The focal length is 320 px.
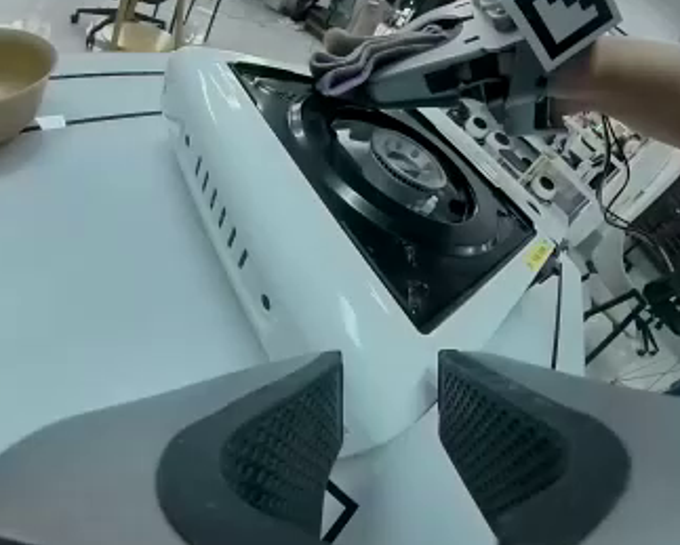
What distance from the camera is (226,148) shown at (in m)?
0.137

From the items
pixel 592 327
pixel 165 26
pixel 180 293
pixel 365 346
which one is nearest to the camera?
pixel 365 346

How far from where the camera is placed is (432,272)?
0.145 meters

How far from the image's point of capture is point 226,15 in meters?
2.631

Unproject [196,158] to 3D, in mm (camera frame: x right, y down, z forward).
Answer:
(-73, -54, 148)

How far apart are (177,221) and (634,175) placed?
422.8cm

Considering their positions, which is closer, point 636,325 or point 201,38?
point 201,38

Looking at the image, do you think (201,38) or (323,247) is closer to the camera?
(323,247)

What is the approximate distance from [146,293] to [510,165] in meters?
3.436

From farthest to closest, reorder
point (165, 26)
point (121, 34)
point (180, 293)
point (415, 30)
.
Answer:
point (165, 26) > point (121, 34) > point (415, 30) > point (180, 293)

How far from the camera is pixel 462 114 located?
128.23 inches

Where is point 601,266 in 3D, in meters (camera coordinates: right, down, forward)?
(1.497, 0.033, 1.495)

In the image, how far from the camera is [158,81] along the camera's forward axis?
0.279m

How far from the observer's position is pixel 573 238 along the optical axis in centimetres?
313.7

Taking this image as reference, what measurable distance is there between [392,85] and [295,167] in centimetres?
13.8

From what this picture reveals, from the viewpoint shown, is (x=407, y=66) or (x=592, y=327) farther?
(x=592, y=327)

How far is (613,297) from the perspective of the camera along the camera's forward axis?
1.407m

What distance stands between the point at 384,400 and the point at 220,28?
342.7 centimetres

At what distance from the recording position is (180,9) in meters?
1.168

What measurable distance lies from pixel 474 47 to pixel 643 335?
3902mm

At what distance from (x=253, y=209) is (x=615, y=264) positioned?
196.2 cm

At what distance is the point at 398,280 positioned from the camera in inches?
5.41

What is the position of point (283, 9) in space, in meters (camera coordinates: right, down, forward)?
(-0.951, -3.648, 3.548)
